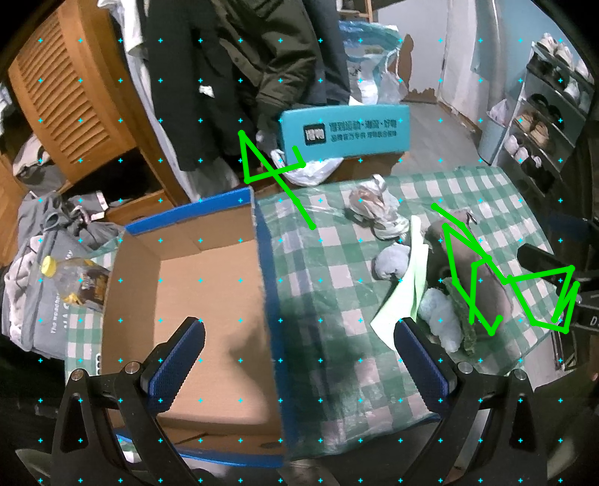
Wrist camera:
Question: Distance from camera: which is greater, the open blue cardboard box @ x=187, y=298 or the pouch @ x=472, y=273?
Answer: The open blue cardboard box.

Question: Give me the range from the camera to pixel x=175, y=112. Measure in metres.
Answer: Approx. 0.42 m.

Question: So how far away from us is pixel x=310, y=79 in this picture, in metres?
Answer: Approx. 0.42 m.

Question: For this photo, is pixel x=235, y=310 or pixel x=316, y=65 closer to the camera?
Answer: Pixel x=235, y=310.

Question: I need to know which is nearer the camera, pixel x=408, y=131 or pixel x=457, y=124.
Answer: Pixel x=408, y=131.

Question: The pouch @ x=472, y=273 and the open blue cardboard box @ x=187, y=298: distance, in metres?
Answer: Approx. 0.44 m.

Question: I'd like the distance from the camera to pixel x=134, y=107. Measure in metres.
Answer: Approx. 0.46 m.

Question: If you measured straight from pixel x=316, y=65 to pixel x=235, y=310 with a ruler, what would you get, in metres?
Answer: Approx. 0.55 m.

